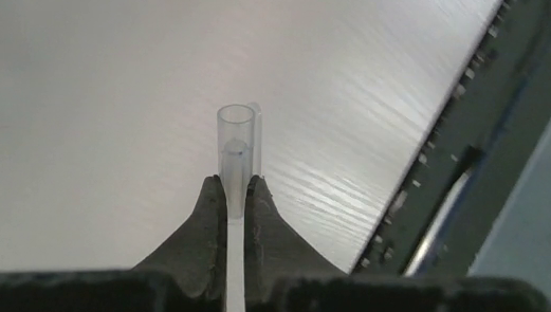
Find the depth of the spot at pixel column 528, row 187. About 15.8 in.
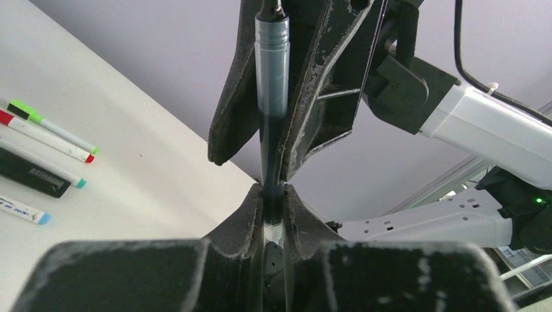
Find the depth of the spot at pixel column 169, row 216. About 15.8 in.
